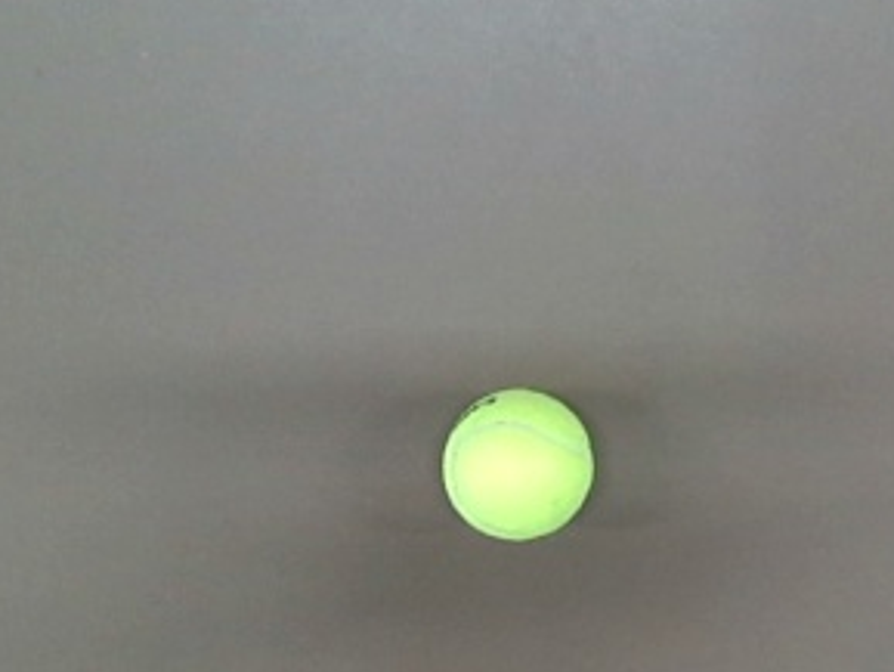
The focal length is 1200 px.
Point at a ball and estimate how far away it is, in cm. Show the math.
Location: (515, 450)
Opposite edges: (518, 388), (518, 540)
Size in pixels = 540 - 388 = 152 px
Physical size: about 6.5 cm
Depth = focal length * physical size / size in pixels = 1200 * 6.5 / 152 = 51.3 cm
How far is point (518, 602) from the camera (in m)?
0.575
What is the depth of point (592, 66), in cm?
52.4
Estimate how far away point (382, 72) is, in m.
0.520
